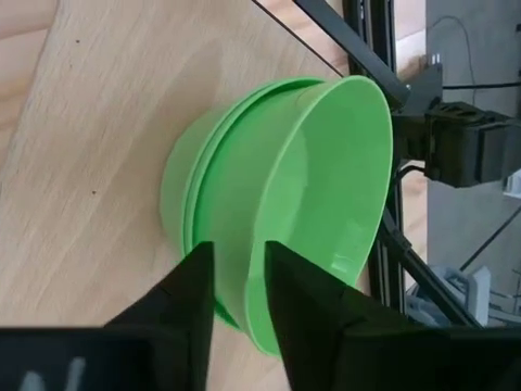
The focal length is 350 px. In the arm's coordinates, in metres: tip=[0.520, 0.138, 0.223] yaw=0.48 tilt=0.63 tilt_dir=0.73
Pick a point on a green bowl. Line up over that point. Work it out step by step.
Green bowl: pixel (295, 188)
Going straight down, the gripper lands at: (178, 230)
Offset right in the picture ≈ 0.089 m
Offset up in the picture ≈ 0.006 m
Picture right, in the arm's axes = (cos(yaw), sin(yaw)) = (cos(0.48), sin(0.48)) = (0.887, 0.462)
Picture up, in the arm's axes = (-sin(yaw), cos(yaw)) = (-0.462, 0.887)
Move = offset right * picture right + offset up * picture up = 0.089 * (0.887, 0.462) + 0.006 * (-0.462, 0.887) = (0.076, 0.046) m
Goal = tip + move = (0.520, 0.138) + (0.076, 0.046) = (0.596, 0.184) m
Length of the move = sqrt(0.076^2 + 0.046^2) = 0.089 m
Already lined up (within 0.02 m)? 0.089 >= 0.02, so no
